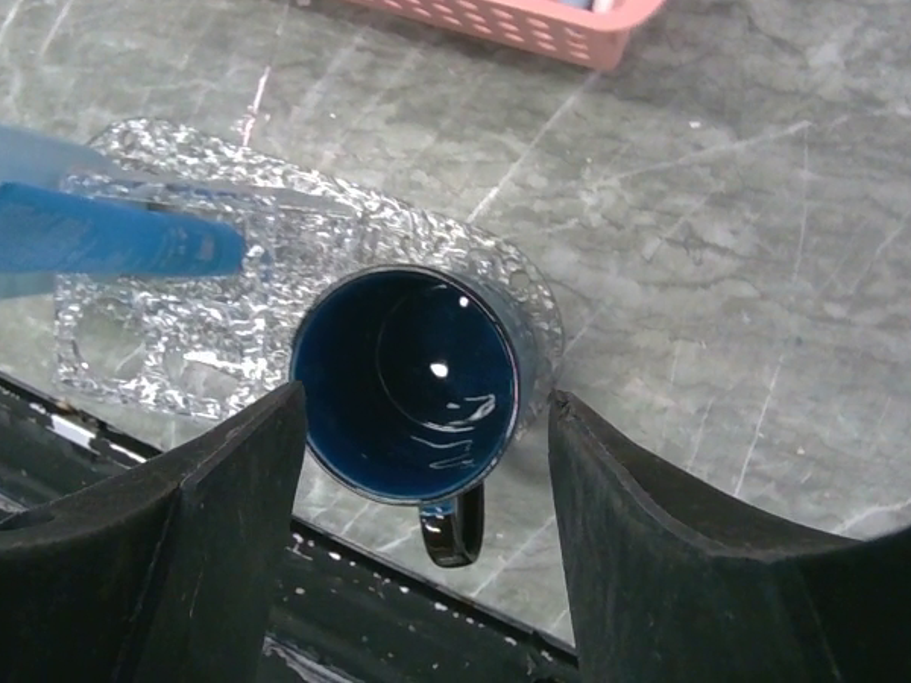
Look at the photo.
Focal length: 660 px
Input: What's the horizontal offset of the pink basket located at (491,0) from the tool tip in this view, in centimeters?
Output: right 2.0 centimeters
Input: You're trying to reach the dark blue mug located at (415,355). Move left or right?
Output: left
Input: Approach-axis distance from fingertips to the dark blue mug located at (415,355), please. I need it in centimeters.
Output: 10.7 centimeters
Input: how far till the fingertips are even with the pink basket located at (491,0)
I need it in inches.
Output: 5.9 inches
